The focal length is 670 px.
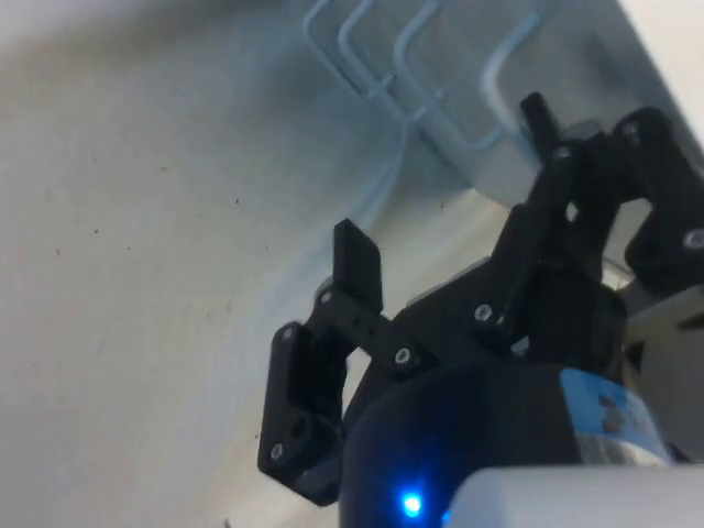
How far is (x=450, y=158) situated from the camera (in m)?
0.538

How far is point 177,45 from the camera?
44.3 cm

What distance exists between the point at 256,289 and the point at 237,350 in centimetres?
5.5

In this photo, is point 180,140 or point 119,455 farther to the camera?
point 119,455

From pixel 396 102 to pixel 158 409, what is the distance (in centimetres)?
30.7

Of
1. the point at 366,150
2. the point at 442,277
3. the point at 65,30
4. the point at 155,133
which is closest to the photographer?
the point at 65,30

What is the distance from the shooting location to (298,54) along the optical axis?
1.542 feet

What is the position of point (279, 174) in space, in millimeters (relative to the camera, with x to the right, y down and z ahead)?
(-56, -76, 502)

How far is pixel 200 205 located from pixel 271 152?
0.065 metres

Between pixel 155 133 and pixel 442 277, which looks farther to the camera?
pixel 442 277

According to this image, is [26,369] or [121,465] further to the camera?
[121,465]

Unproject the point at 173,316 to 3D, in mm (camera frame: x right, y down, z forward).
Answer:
(-140, 31, 519)

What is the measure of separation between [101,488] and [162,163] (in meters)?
0.279

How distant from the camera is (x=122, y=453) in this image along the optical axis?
0.551m

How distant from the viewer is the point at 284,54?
467mm

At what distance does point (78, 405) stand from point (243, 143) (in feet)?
0.787

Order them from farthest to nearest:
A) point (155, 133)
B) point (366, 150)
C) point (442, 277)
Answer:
point (442, 277)
point (366, 150)
point (155, 133)

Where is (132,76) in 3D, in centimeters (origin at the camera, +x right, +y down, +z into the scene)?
(-14.5, -13.1, 44.1)

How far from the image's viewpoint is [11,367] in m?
0.493

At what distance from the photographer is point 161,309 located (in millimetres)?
513

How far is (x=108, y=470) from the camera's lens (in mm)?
553

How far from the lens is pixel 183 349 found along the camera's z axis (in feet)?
1.746

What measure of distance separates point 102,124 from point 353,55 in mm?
173
